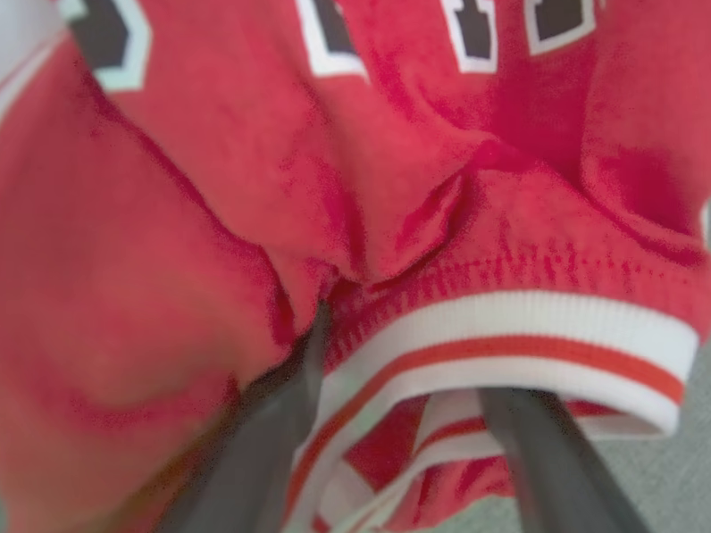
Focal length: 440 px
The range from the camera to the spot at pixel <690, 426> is 13 cm.
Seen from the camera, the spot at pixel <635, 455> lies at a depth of 13 cm.
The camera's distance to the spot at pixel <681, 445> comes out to 13 cm.
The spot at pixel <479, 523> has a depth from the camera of 12 cm.
